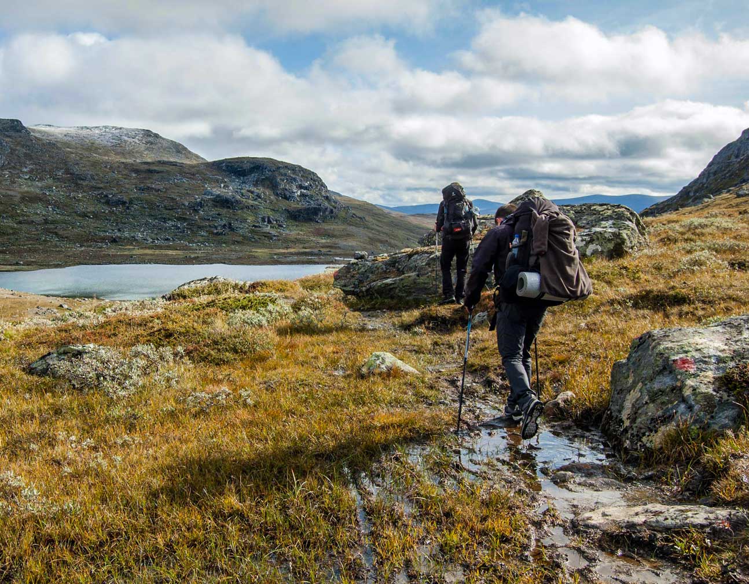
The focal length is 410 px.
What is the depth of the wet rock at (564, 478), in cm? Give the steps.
Edge pixels: (550, 478), (574, 475)
Real size ≈ 27.8 cm
Apparent size = √((574 − 550)² + (478 − 475)²) = 24 px
Distance = focal length × real size / apparent size = 410 × 27.8 / 24 = 474.9 cm
